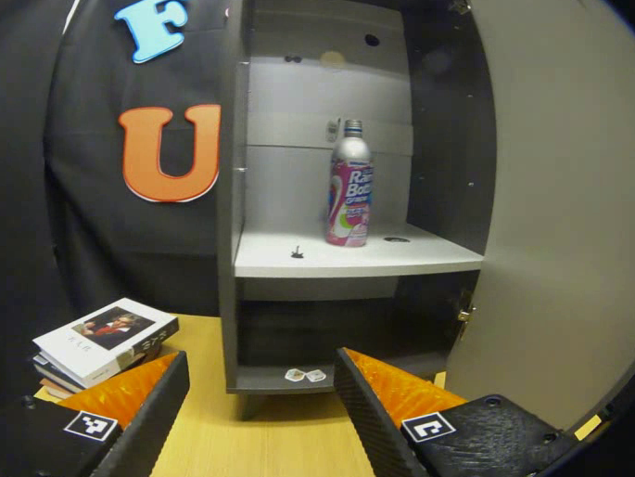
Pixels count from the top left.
> distance from camera to point x=197, y=433 (centimeters)? Tell me briefly.
Approximately 34.6 cm.
> distance from camera to point x=218, y=57 (centimeters)? Tell me briefly.
Approximately 63.1 cm.
> distance from camera to point x=430, y=104 (centimeters)? Tell me briefly.
Approximately 48.1 cm.
> distance from camera to point x=38, y=111 (centimeters)? Tell me briefly.
Approximately 44.2 cm.
> distance from camera to point x=455, y=338 (centimeters)? Tell me briefly.
Approximately 39.9 cm.
> distance from camera to point x=150, y=79 (centimeters)? Tell me briefly.
Approximately 60.0 cm.
> Less than 40 cm between the lens and point x=366, y=20? (yes/no)
No.
> Point x=197, y=433 is how far from point x=366, y=20 (centimeters)? Tell me briefly.
~96.0 cm
